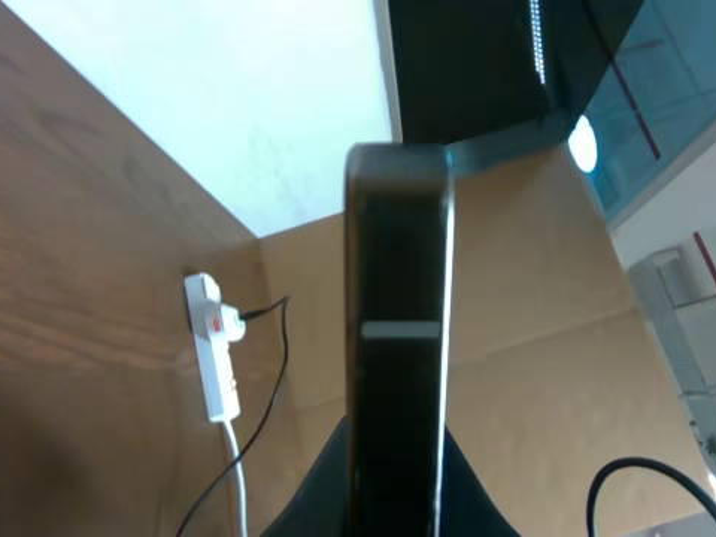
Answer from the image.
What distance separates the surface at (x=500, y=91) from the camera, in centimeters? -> Approximately 89.1 cm
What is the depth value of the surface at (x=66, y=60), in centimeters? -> Approximately 56.3 cm
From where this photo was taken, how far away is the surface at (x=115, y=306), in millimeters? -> Approximately 521 mm
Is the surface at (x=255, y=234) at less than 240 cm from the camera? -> Yes
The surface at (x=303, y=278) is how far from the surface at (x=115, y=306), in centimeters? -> Approximately 64.4 cm
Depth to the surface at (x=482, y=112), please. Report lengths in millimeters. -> Approximately 944 mm
